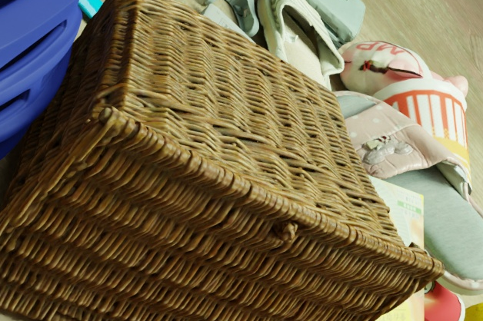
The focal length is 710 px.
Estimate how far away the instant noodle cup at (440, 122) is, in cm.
84.0
